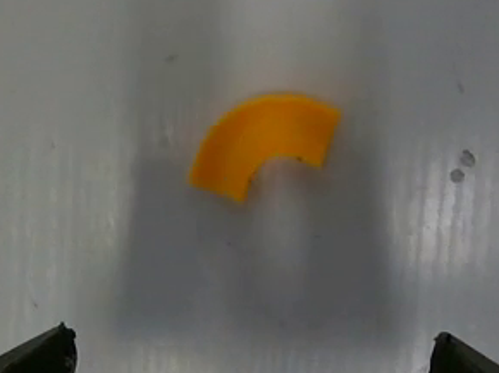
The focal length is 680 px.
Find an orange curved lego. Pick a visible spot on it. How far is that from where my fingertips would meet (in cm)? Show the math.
Where the fingertips would meet: pixel (249, 347), depth ≈ 14.9 cm
Orange curved lego: pixel (269, 126), depth ≈ 17.9 cm
Forward = object depth - fingertip depth = 17.9 - 14.9 = 3.0 cm
Right of the fingertips ≈ 0.4 cm
Down from the fingertips ≈ -5.5 cm
Straight-line distance = √(forward² + right² + down²) = √(3.0² + 0.4² + (-5.5)²) = 6.3 cm
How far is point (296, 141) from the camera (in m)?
0.180
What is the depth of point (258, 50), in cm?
17.7
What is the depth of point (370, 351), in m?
0.194
